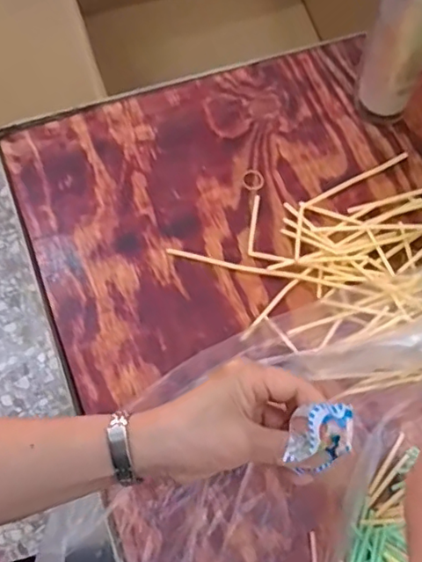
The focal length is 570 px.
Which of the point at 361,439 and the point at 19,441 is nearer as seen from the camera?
the point at 19,441

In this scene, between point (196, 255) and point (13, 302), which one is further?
point (13, 302)

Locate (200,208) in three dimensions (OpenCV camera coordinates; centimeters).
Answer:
(-0.8, -6.7, 57.1)

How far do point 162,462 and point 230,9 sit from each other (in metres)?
0.975

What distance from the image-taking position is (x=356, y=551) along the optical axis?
0.415 m

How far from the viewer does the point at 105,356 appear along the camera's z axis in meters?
0.513

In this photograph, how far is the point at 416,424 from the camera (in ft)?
1.542

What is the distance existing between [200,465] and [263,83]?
42.8 cm

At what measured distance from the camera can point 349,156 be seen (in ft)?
1.939

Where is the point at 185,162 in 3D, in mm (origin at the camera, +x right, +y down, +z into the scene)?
(-23, -114, 595)

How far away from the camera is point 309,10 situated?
44.46 inches

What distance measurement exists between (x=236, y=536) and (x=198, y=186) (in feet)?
1.076

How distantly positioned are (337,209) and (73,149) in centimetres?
26.8

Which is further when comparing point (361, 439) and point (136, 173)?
point (136, 173)

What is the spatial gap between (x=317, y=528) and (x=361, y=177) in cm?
33.8

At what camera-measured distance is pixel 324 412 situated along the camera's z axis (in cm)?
31.5

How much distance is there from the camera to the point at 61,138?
2.018 ft

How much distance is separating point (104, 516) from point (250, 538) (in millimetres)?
116

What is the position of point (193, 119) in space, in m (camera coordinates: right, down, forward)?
(-0.015, -0.160, 0.614)

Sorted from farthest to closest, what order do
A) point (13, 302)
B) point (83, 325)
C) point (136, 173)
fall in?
point (13, 302) > point (136, 173) > point (83, 325)

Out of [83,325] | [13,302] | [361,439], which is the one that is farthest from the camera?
[13,302]

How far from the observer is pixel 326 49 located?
645 mm

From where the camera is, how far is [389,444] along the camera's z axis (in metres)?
0.462
